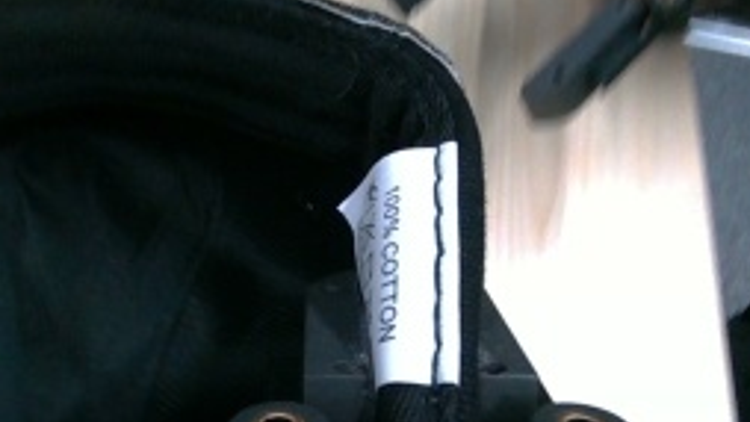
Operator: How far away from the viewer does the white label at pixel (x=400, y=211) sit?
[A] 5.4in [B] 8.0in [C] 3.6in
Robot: C
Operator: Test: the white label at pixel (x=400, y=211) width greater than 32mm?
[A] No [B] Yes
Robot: A
